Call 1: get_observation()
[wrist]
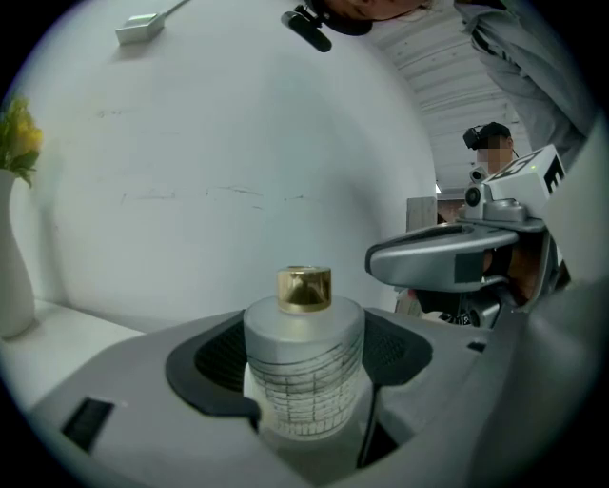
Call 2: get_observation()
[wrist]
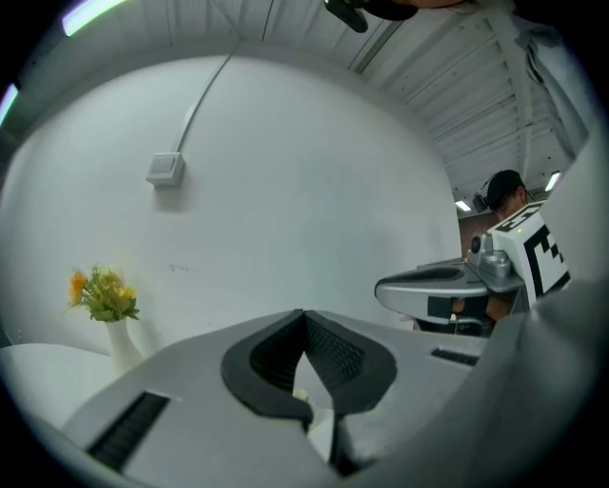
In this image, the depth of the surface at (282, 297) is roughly 39 centimeters.
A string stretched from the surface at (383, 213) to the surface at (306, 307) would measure 48 centimeters.
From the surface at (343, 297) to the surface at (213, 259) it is 41 centimeters.
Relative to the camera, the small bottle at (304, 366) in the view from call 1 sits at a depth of 7 centimeters.
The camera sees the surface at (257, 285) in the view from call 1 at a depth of 23 centimeters.
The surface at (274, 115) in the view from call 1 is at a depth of 23 centimeters.
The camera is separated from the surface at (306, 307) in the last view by 40 centimeters.
